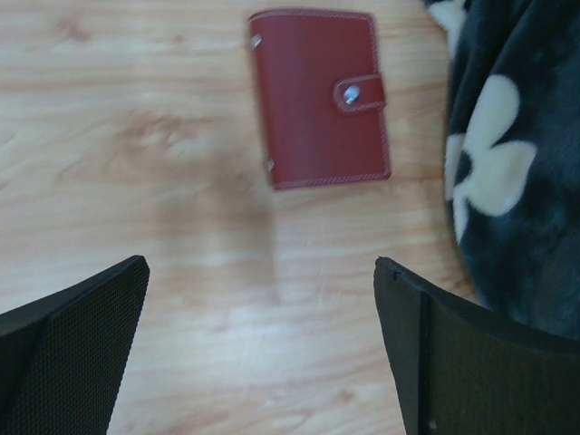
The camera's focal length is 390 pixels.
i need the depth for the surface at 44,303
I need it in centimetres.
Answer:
9.4
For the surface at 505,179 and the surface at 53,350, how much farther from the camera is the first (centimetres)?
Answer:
14.8
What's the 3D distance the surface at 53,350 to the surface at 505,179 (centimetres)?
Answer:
23.8
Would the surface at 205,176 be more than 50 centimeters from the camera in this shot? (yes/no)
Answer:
no
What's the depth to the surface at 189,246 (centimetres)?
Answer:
23.1
